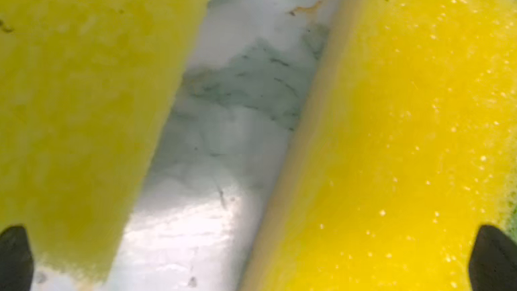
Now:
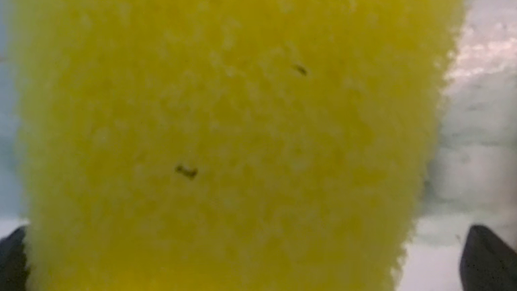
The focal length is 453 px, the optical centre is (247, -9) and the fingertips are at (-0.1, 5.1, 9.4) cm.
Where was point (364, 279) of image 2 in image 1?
[122, 154]
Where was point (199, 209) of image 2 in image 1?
[3, 62]
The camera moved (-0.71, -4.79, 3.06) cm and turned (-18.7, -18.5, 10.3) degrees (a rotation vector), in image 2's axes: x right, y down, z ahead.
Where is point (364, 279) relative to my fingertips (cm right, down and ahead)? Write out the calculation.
Match in image 1: (122, 154)
Lens distortion: small
With the camera's turn undone = (122, 154) rotated by (18.7, 18.5, -10.3) degrees = (290, 2)
Parallax in y = 2 - 279 = -277 px
Pixels from centre = 2 - (-9) = 11 px
Depth = (focal length * move down - pixels from centre * move ahead) / parallax = (453 * (-4.79) - 11 * 3.06) / (-277) = (-2169.87 - 33.66) / (-277) = -2203.53 / (-277) = 8.0 cm
Right of the camera ≈ 2.0 cm
Down from the camera ≈ 4.7 cm
From the fingertips = (right, down, depth) - fingertips = (2.0, 4.7, 8.0) - (-0.1, 5.1, 9.4) = (2.1, -0.4, -1.4) cm
Between the fingers? maybe
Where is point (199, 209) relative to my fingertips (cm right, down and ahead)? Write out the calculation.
Match in image 1: (3, 62)
Lens distortion: small
With the camera's turn undone = (3, 62) rotated by (18.7, 18.5, -10.3) degrees = (172, -62)
Parallax in y = -62 - 209 = -271 px
Pixels from centre = -62 - (-9) = -53 px
Depth = (focal length * move down - pixels from centre * move ahead) / parallax = (453 * (-4.79) - (-53) * 3.06) / (-271) = (-2169.87 - (-162.18)) / (-271) = -2007.69 / (-271) = 7.4 cm
Right of the camera ≈ -0.8 cm
Down from the camera ≈ 3.4 cm
From the fingertips = (right, down, depth) - fingertips = (-0.8, 3.4, 7.4) - (-0.1, 5.1, 9.4) = (-0.7, -1.7, -2.0) cm
Between the fingers? no
